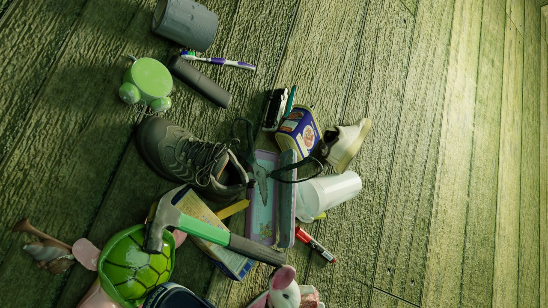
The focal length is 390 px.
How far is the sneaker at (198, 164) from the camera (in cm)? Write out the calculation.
Opposite edges: (136, 132), (247, 185)
Actual span parallel to the image plane ≈ 22.3 cm
Apparent span = sqrt((247 - 136)^2 + (185 - 132)^2) = 123 px
Distance from the camera = focal length * actual span / apparent span = 390 * 22.3 / 123 = 70.7 cm
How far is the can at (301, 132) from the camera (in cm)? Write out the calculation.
Opposite edges: (310, 107), (281, 151)
Actual span parallel to the image plane ≈ 12.2 cm
Apparent span = sqrt((310 - 281)^2 + (151 - 107)^2) = 53 px
Distance from the camera = focal length * actual span / apparent span = 390 * 12.2 / 53 = 89.8 cm
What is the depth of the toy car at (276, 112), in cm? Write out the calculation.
Opposite edges: (281, 88), (269, 131)
Actual span parallel to the image plane ≈ 10.6 cm
Apparent span = sqrt((281 - 269)^2 + (131 - 88)^2) = 45 px
Distance from the camera = focal length * actual span / apparent span = 390 * 10.6 / 45 = 91.9 cm
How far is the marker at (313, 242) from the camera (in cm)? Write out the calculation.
Opposite edges: (295, 229), (335, 261)
Actual span parallel to the image plane ≈ 12.5 cm
Apparent span = sqrt((335 - 295)^2 + (261 - 229)^2) = 51 px
Distance from the camera = focal length * actual span / apparent span = 390 * 12.5 / 51 = 95.6 cm
